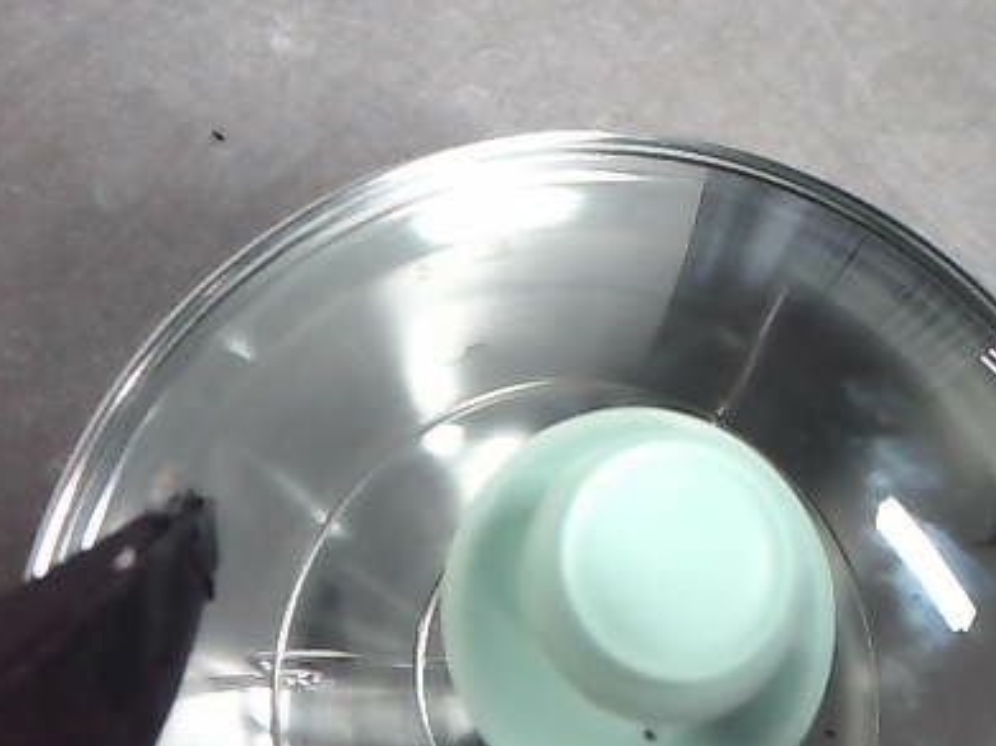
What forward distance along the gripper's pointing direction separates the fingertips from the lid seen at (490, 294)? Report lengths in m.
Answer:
Approximately 0.084 m.
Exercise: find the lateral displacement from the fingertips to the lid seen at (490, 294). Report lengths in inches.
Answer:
0.9 in to the left.
